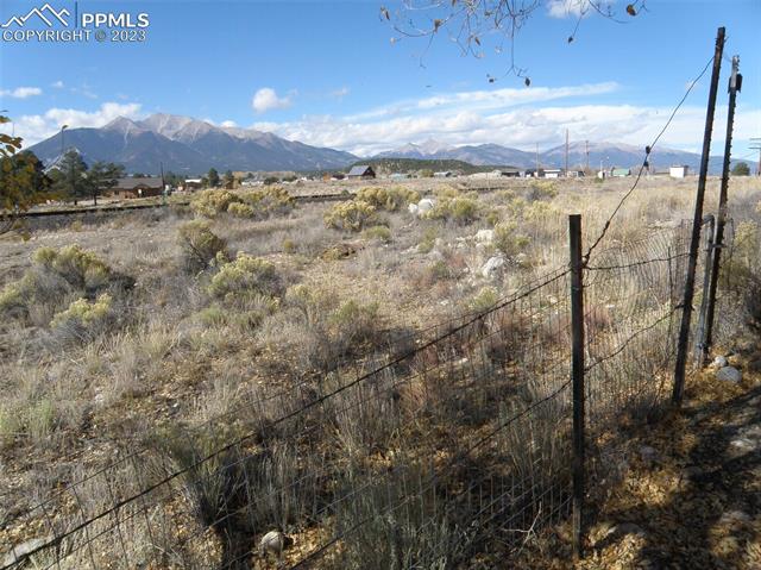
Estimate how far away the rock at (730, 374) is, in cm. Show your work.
Endpoints: (716, 372), (741, 376)
Actual size ~ 20.5 cm
Size in the image = sqrt((741 - 716)**2 + (376 - 372)**2) = 25 px
Focal length ~ 570 px
Distance from the camera = focal length * actual size / size in the image = 570 * 20.5 / 25 = 467.4 cm
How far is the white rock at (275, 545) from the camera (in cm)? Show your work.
Endpoints: (258, 544), (292, 543)
Actual size ~ 14.5 cm
Size in the image = sqrt((292 - 258)**2 + (544 - 543)**2) = 34 px
Distance from the camera = focal length * actual size / size in the image = 570 * 14.5 / 34 = 243.1 cm
